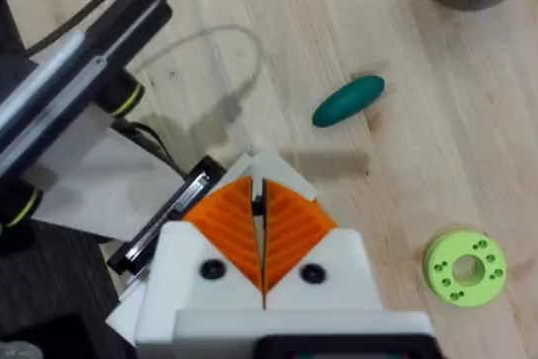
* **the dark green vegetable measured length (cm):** 9.2
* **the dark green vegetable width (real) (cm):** 3.5
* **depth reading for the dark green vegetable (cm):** 40.6
